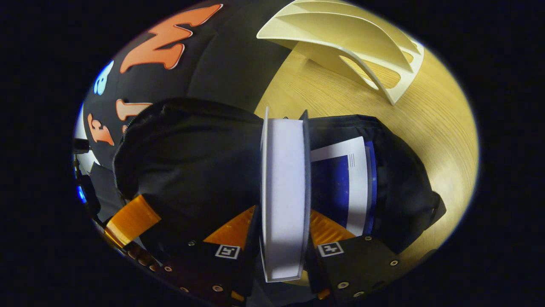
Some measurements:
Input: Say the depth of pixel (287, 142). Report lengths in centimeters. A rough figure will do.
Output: 11 centimeters.
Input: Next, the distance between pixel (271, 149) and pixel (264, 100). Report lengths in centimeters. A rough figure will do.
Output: 48 centimeters.
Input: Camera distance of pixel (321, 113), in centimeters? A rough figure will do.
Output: 25 centimeters.
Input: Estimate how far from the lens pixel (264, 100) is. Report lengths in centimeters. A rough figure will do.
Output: 51 centimeters.
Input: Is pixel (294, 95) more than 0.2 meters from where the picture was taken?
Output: Yes.
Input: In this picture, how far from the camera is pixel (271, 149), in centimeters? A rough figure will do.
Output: 10 centimeters.
